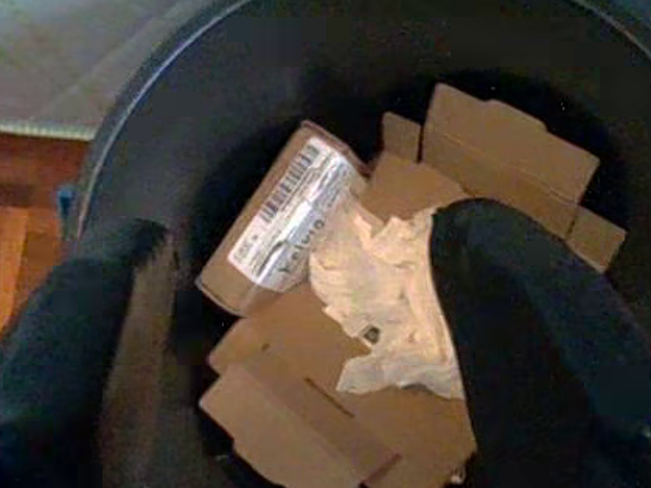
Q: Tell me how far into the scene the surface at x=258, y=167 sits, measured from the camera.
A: 0.395 m
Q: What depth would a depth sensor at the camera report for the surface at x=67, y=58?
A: 0.429 m
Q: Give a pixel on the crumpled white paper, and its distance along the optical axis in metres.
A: x=381, y=296, 0.379 m
